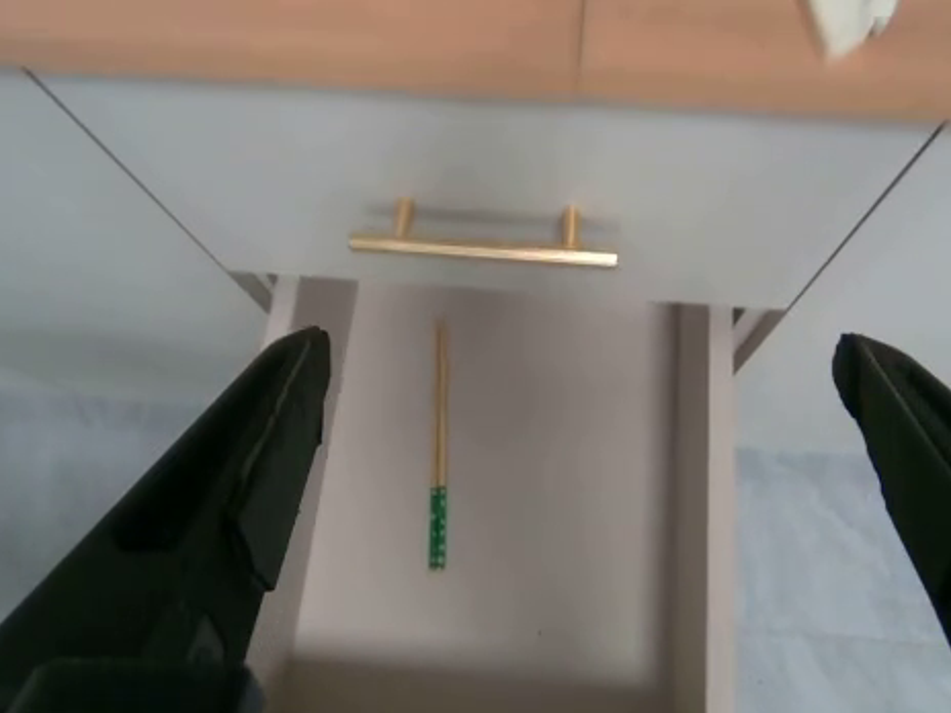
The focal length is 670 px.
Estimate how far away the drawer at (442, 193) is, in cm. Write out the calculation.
True size ≈ 40.9 cm
Opposite edges: (137, 176), (859, 218)
Apparent size = √((859 − 137)² + (218 − 176)²) = 723 px
Depth = focal length × true size ÷ apparent size = 670 × 40.9 ÷ 723 = 37.9 cm
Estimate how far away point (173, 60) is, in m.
0.270
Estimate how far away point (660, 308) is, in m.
0.641
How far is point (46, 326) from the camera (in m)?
0.654
